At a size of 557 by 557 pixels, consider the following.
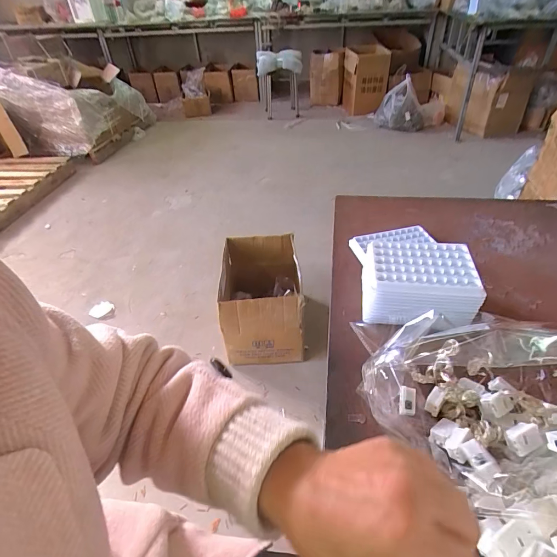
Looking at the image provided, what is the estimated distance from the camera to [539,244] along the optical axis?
1.910 feet

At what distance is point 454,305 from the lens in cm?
42.1

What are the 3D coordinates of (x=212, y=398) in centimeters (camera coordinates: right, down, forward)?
(-5.2, 9.6, 28.4)

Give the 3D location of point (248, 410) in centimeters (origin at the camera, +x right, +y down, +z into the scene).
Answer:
(-2.3, 10.0, 26.8)

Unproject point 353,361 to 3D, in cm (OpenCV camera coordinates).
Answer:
(9.4, 10.3, 44.5)

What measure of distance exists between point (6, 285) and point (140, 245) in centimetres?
184.0

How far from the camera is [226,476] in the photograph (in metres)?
0.236

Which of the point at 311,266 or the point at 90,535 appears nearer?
the point at 90,535

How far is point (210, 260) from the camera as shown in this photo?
5.429 ft

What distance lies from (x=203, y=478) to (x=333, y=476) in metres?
0.101

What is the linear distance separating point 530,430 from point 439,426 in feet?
0.238

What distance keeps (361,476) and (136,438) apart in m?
0.188

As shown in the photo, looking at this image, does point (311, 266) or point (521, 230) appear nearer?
point (521, 230)

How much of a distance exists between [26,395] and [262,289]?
51.54 inches

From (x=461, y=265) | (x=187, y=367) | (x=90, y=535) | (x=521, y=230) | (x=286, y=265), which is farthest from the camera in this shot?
(x=286, y=265)

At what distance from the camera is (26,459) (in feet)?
0.599

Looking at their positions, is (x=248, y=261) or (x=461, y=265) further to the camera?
(x=248, y=261)

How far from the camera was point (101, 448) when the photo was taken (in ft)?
0.865

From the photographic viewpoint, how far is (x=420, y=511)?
0.190 metres

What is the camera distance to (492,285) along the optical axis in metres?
0.513

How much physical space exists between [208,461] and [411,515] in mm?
135

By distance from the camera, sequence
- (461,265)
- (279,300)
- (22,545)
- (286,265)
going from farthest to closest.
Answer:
(286,265)
(279,300)
(461,265)
(22,545)

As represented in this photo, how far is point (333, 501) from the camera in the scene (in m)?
0.206
